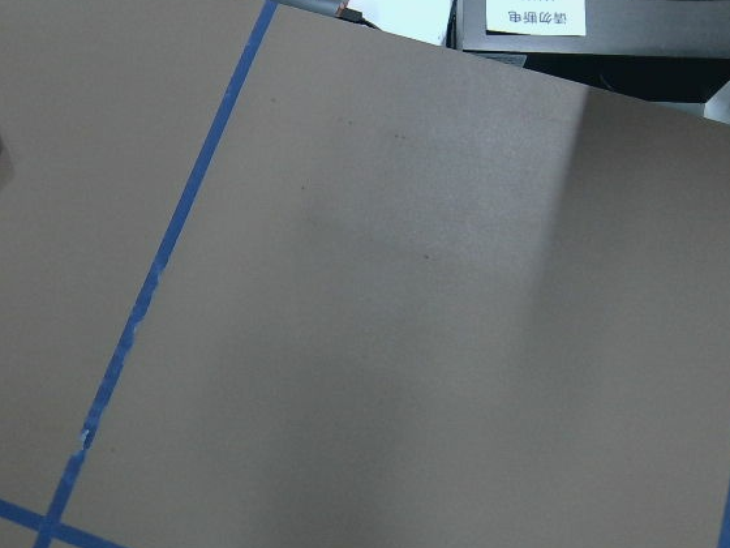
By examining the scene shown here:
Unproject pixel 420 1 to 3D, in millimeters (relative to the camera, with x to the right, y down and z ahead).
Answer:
(53, -260, 581)

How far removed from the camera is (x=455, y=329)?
1.322 feet

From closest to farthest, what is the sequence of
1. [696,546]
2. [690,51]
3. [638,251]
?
[696,546], [638,251], [690,51]

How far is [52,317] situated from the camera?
0.410 meters

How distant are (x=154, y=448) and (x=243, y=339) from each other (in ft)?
0.293

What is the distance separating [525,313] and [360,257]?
4.63 inches

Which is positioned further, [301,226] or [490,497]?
[301,226]

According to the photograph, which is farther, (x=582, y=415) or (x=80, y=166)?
(x=80, y=166)

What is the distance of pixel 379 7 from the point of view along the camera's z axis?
1.904ft

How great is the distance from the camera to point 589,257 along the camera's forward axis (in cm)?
41.3

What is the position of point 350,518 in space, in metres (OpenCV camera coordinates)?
(-0.009, 0.153, 0.376)

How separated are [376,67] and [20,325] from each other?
0.312m

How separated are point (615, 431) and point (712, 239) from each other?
0.148 m

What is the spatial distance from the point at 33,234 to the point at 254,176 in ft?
0.534

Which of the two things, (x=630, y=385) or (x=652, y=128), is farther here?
(x=652, y=128)

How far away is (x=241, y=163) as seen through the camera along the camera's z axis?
43.5 cm

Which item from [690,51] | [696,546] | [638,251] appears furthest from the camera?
[690,51]

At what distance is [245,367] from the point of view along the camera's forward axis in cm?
40.0

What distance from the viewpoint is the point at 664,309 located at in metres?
0.403

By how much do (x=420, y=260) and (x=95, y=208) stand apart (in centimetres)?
23.4

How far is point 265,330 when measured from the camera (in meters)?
0.405

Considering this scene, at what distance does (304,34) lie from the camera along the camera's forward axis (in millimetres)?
458

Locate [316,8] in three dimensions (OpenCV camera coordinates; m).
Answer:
(-0.044, -0.239, 0.545)
